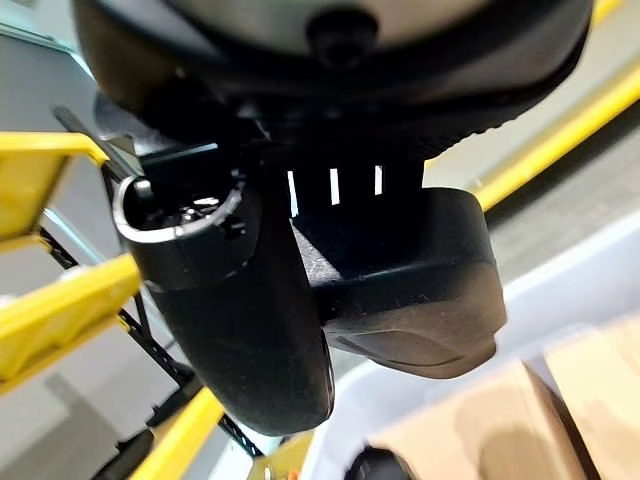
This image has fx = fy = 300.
Question: the camera and point [405, 281] less than 1.4 inches apart? (yes/no)
Answer: No

Question: What's the distance to point [460, 139] from the camera position? Answer in inches.
Answer: 2.4 inches

Question: Where along the depth axis is point [303, 408], counting from the camera? Answer in inches.
Answer: 2.9 inches

Question: Can you measure point [569, 464] to point [216, 26]? Answer in inches.
Answer: 14.9 inches

Question: Along the viewing direction, how far away is point [569, 464]? Answer in inches.
Answer: 10.0 inches

Question: How far is point [405, 281] from point [318, 265]? Answer in inches.
Answer: 0.9 inches

Question: Depth reading at point [318, 265]? Answer in inches.
Answer: 3.2 inches

Question: which one is more distant point [288, 414] or point [216, 26]
Answer: Point [288, 414]

